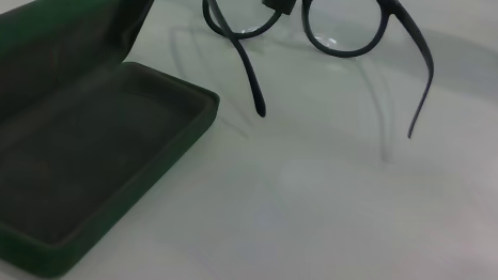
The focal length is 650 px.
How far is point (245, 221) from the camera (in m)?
0.300
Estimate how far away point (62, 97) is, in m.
0.331
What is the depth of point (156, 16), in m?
0.496
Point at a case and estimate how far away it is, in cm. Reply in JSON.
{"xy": [60, 128], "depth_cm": 31.8}
